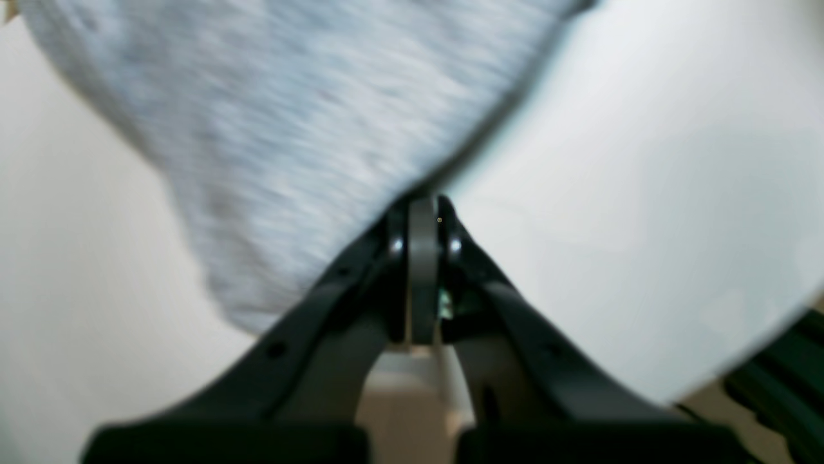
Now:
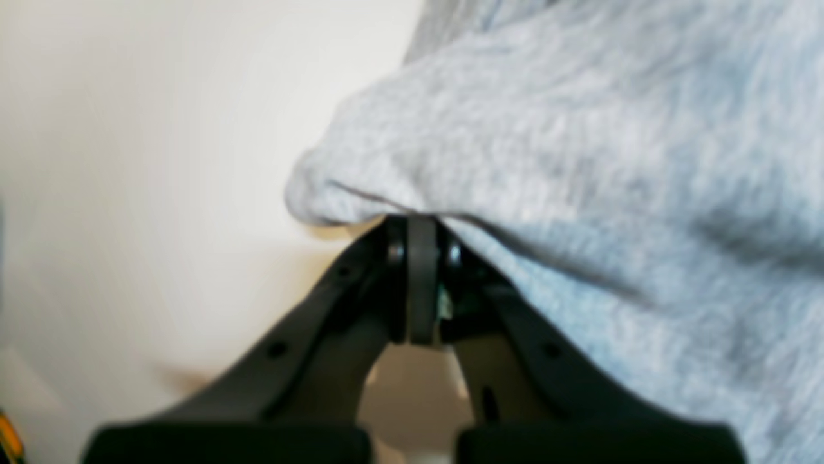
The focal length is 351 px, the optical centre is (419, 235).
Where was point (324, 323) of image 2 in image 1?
on the gripper
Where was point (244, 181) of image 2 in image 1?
out of view
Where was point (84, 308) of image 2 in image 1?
out of view
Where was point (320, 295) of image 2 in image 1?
on the gripper
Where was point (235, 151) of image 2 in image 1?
out of view
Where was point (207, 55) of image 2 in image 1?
out of view
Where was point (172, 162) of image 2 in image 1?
out of view
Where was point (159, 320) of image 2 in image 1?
out of view
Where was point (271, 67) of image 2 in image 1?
out of view
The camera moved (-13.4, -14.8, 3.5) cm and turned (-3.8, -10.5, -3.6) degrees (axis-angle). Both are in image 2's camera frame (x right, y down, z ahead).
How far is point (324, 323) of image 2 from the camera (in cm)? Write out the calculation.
In image 1: it moves with the camera, so can't triangulate
Depth by eye ≈ 7.1 cm
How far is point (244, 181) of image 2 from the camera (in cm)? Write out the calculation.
In image 1: out of view, so can't triangulate
Depth by eye ≈ 15.5 cm
